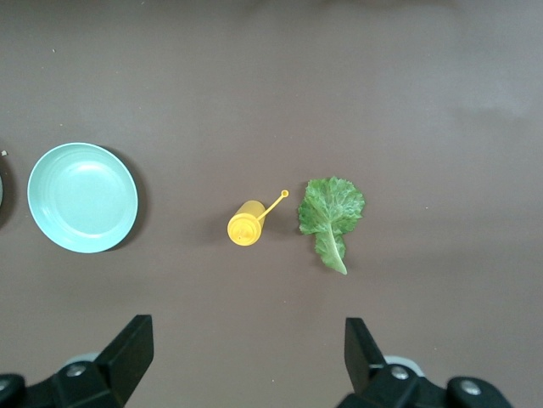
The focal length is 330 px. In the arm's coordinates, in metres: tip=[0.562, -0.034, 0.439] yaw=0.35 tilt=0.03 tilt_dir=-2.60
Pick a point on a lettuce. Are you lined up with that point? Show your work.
Lettuce: at (331, 213)
Where the gripper would land: (273, 208)
Offset right in the image ≈ 0.103 m
Offset up in the image ≈ -0.008 m
Image right, in the arm's axes = (cos(yaw), sin(yaw)) = (cos(0.35), sin(0.35)) = (0.939, 0.343)
Image up, in the arm's axes = (-sin(yaw), cos(yaw)) = (-0.343, 0.939)
Move = offset right · image right + offset up · image up = 0.103 · (0.939, 0.343) + (-0.008) · (-0.343, 0.939) = (0.099, 0.028) m
New position = tip + move = (0.562, -0.034) + (0.099, 0.028) = (0.661, -0.006) m
Length of the move = √(0.099² + 0.028²) = 0.103 m
Lined up (within 0.02 m)? 0.103 ≥ 0.02, so no
